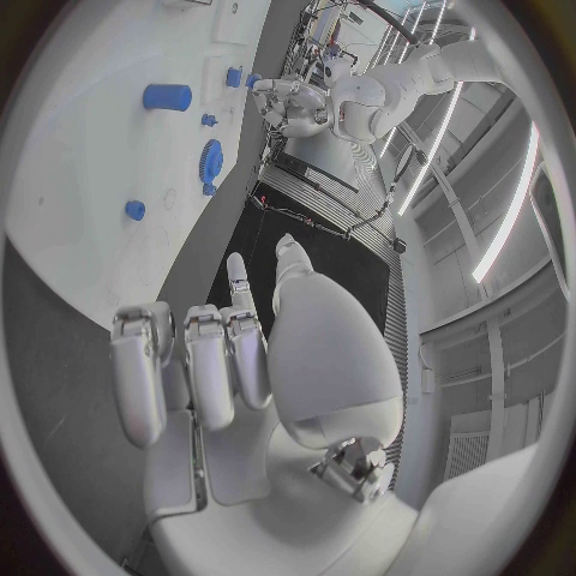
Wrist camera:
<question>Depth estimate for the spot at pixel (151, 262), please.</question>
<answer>176 mm</answer>
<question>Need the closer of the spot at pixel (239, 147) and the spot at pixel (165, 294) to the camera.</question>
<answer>The spot at pixel (165, 294)</answer>
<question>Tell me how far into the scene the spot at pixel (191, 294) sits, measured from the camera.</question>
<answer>391 mm</answer>
